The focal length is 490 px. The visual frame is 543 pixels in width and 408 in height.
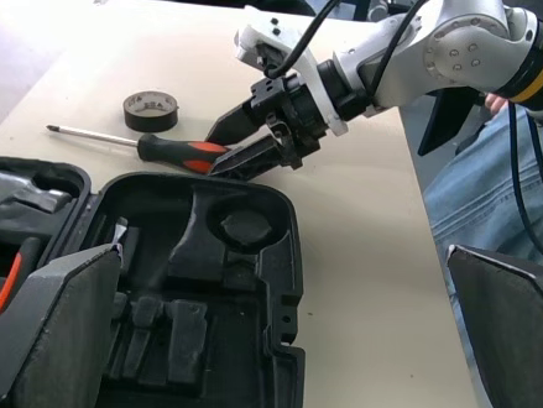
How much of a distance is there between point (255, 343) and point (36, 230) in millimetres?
159

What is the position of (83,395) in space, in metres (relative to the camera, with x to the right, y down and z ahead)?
(-0.031, 0.032, 0.077)

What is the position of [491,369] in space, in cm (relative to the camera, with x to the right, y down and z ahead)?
(3.9, 3.0, 8.7)

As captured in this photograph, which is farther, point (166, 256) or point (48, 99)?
point (48, 99)

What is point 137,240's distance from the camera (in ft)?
1.057

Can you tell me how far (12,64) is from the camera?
1.805 ft

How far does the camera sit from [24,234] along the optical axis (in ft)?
0.998

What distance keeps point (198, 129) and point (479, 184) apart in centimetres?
62.1

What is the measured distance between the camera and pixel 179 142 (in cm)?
41.6

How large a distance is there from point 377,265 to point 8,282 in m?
0.239

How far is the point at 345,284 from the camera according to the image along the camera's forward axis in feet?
1.086

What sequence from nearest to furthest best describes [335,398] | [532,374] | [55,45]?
1. [532,374]
2. [335,398]
3. [55,45]

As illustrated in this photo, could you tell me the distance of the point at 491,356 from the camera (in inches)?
3.43

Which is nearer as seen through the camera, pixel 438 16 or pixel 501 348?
pixel 501 348

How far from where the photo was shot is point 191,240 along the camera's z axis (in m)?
0.314

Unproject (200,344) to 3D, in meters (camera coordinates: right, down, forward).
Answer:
(-0.038, 0.075, 0.255)

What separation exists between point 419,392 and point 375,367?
0.090 feet

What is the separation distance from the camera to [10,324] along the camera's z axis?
0.065m

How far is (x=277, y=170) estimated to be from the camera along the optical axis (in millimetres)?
427

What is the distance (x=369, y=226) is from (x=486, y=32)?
152 mm

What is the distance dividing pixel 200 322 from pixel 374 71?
0.662 ft

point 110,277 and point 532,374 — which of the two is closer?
point 532,374

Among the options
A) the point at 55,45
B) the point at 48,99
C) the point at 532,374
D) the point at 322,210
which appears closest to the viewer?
the point at 532,374
